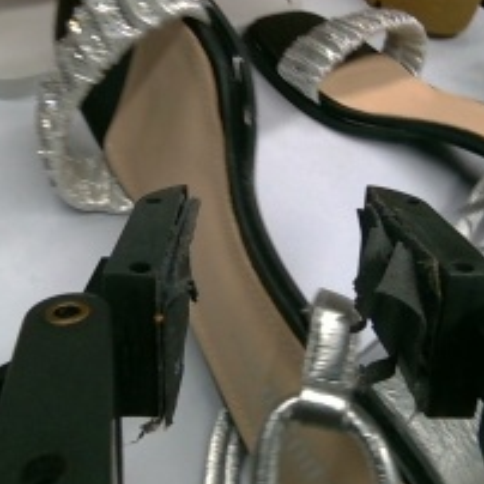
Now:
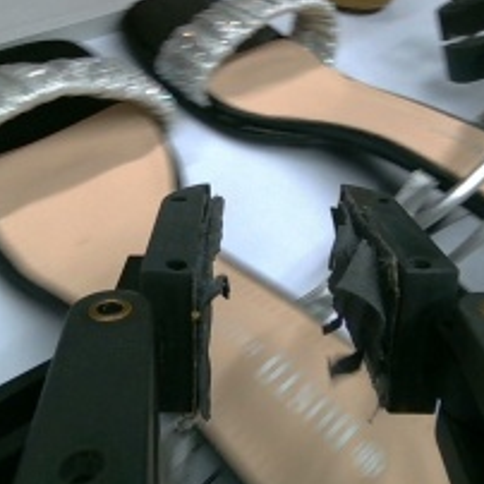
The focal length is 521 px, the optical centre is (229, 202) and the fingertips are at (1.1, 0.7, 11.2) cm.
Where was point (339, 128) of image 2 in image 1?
[430, 124]
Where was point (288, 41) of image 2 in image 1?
[382, 56]
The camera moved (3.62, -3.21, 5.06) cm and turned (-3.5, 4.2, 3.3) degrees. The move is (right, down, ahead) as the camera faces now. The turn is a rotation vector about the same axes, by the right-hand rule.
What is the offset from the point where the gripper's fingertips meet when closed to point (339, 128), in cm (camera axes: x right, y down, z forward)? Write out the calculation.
Match in image 1: (430, 124)
Lens distortion: small
Without the rotation = (430, 124) rotated by (3.5, -4.2, -3.3) degrees = (384, 83)
Parallax in x = 384 - 339 = 45 px
Pixels from centre = 384 - 229 = 155 px
Depth = (focal length * move right - pixels from centre * move ahead) / parallax = (521 * 3.62 - 155 * 5.06) / 45 = (1886.02 - 784.3) / 45 = 1101.72 / 45 = 24.5 cm
Right of the camera = (x - centre x) * depth / focal length = (339 - 229) * 24.5 / 521 = 5.2 cm
Down from the camera = (y - centre y) * depth / focal length = (128 - 202) * 24.5 / 521 = -3.5 cm
From the fingertips = (right, down, depth) - fingertips = (5.2, -3.5, 24.5) - (1.1, 0.7, 11.2) = (4.1, -4.2, 13.3) cm
Is that point where the fingertips would close? no
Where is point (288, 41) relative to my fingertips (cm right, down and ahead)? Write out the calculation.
Match in image 1: (382, 56)
Lens distortion: small
Without the rotation = (382, 56) rotated by (3.5, -4.2, -3.3) degrees = (334, 16)
Parallax in x = 334 - 288 = 46 px
Pixels from centre = 334 - 229 = 105 px
Depth = (focal length * move right - pixels from centre * move ahead) / parallax = (521 * 3.62 - 105 * 5.06) / 46 = (1886.02 - 531.3) / 46 = 1354.72 / 46 = 29.5 cm
Right of the camera = (x - centre x) * depth / focal length = (288 - 229) * 29.5 / 521 = 3.3 cm
Down from the camera = (y - centre y) * depth / focal length = (41 - 202) * 29.5 / 521 = -9.1 cm
From the fingertips = (right, down, depth) - fingertips = (3.3, -9.1, 29.5) - (1.1, 0.7, 11.2) = (2.2, -9.8, 18.3) cm
Is that point where the fingertips would close? no
